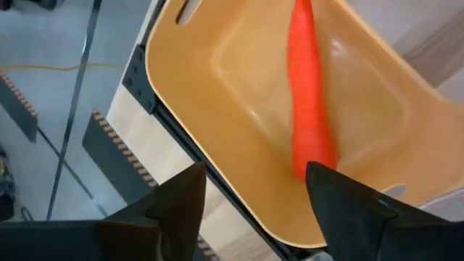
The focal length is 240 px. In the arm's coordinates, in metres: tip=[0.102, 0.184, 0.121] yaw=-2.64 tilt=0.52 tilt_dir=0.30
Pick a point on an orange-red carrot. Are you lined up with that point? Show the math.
Orange-red carrot: at (308, 94)
Spot straight below the gripper: (308, 129)
Error right in the picture ≈ -0.001 m
Error up in the picture ≈ 0.029 m
Picture right, in the arm's axes = (cos(yaw), sin(yaw)) = (cos(-2.64), sin(-2.64)) = (-0.877, -0.481)
Picture up, in the arm's axes = (-sin(yaw), cos(yaw)) = (0.481, -0.877)
Move = error right × picture right + error up × picture up = -0.001 × (-0.877, -0.481) + 0.029 × (0.481, -0.877) = (0.015, -0.025) m
New position = tip + move = (0.102, 0.184) + (0.015, -0.025) = (0.117, 0.159) m
Length of the move = √(0.015² + (-0.025)²) = 0.029 m
Lined up (within 0.02 m)? 0.029 ≥ 0.02, so no
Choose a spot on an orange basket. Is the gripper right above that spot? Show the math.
Orange basket: at (239, 80)
Spot straight below the gripper: (308, 129)
Error right in the picture ≈ -0.079 m
Error up in the picture ≈ 0.040 m
Picture right, in the arm's axes = (cos(yaw), sin(yaw)) = (cos(-2.64), sin(-2.64)) = (-0.877, -0.481)
Picture up, in the arm's axes = (-sin(yaw), cos(yaw)) = (0.481, -0.877)
Move = error right × picture right + error up × picture up = -0.079 × (-0.877, -0.481) + 0.040 × (0.481, -0.877) = (0.089, 0.003) m
New position = tip + move = (0.102, 0.184) + (0.089, 0.003) = (0.191, 0.187) m
Length of the move = √(0.089² + 0.003²) = 0.089 m
Lined up (within 0.02 m)? 0.089 ≥ 0.02, so no
